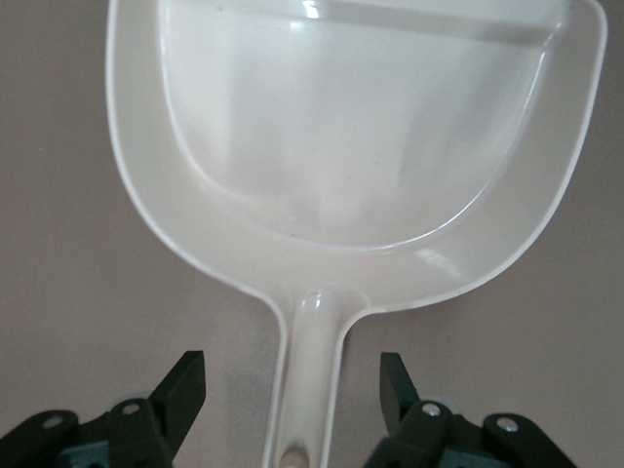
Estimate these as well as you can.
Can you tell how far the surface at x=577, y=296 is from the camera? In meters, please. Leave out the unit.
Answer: 0.233
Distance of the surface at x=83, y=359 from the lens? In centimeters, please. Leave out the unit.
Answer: 25.7
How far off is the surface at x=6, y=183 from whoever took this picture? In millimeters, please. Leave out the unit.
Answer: 233
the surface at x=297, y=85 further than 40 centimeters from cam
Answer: No.
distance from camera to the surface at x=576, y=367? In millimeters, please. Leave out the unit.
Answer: 242
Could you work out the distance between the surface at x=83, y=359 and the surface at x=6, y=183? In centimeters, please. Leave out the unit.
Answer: 12.4
